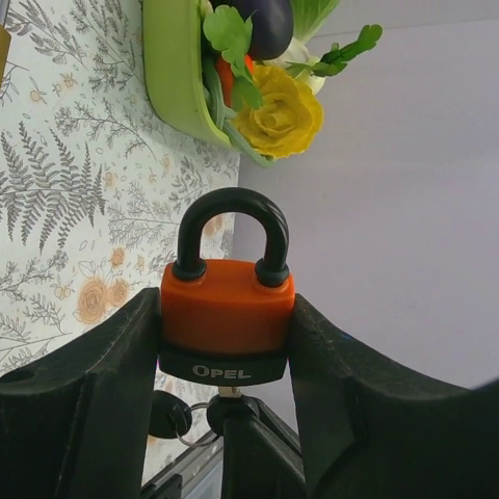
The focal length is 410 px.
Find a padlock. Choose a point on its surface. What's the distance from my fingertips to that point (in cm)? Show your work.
Where the fingertips would meet: at (224, 302), depth ≈ 14.9 cm
Padlock: at (228, 309), depth ≈ 12.5 cm
Forward = object depth − fingertip depth = 12.5 − 14.9 = -2.4 cm
Right of the fingertips ≈ 0.1 cm
Down from the fingertips ≈ -0.1 cm
Total distance = √(forward² + right² + down²) = √((-2.4)² + 0.1² + (-0.1)²) = 2.4 cm
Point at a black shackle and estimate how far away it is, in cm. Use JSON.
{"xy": [232, 200], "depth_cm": 11.1}
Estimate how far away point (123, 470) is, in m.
0.091
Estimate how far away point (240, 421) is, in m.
0.162
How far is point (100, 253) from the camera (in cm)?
40.0
